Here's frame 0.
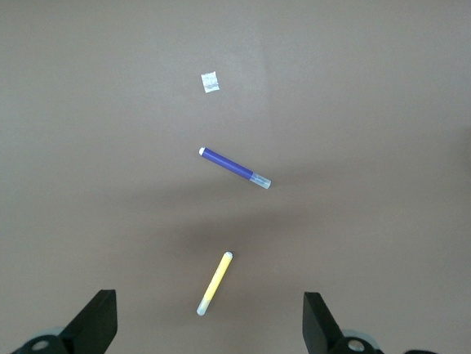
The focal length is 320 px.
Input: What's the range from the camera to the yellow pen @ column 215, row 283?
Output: It's 23 inches away.
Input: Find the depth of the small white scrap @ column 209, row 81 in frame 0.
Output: 20 inches, roughly.
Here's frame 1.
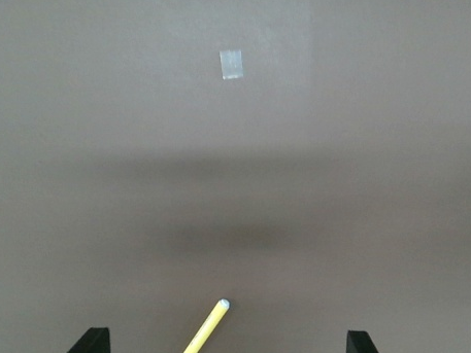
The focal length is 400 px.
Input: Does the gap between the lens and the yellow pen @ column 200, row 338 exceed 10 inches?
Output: yes
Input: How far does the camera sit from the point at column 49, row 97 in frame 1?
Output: Estimated at 18 inches.
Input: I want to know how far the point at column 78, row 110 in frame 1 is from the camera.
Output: 18 inches from the camera.
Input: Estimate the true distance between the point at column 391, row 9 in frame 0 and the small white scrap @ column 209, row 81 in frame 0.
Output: ~12 inches
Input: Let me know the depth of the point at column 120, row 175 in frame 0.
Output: I'd say 21 inches.
